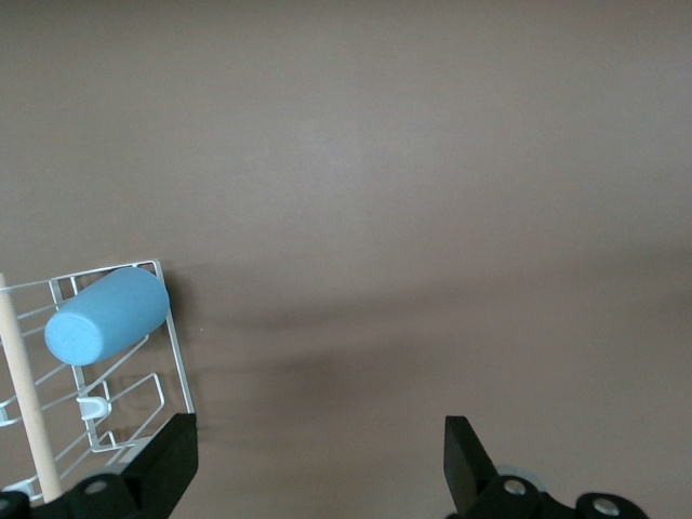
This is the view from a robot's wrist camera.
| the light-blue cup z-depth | 16 inches. |
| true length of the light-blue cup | 5 inches. |
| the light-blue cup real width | 3 inches. |
